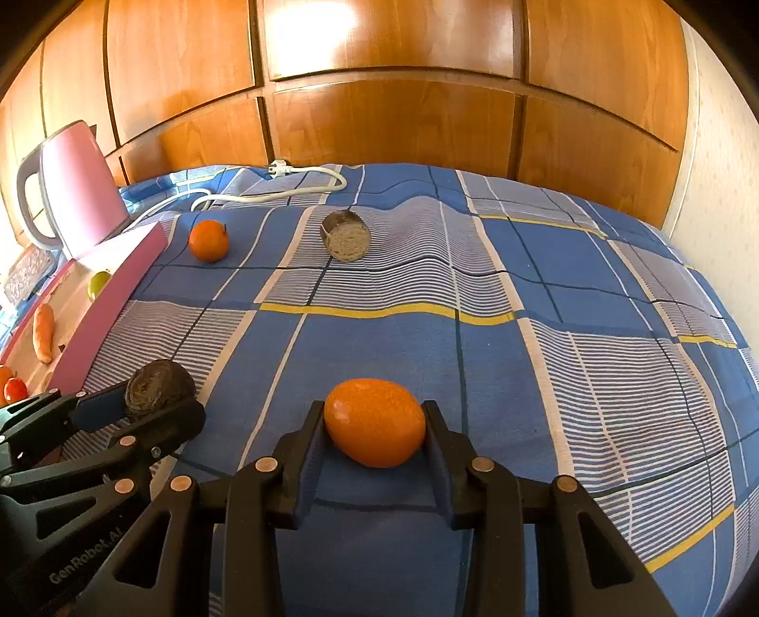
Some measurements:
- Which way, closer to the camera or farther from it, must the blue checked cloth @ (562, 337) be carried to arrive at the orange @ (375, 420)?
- closer
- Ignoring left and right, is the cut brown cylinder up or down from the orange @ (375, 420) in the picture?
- up
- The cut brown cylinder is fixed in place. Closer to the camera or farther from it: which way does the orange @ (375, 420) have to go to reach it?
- farther
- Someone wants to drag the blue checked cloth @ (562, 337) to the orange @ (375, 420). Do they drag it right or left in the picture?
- left
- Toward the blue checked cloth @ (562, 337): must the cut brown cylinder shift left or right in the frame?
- right
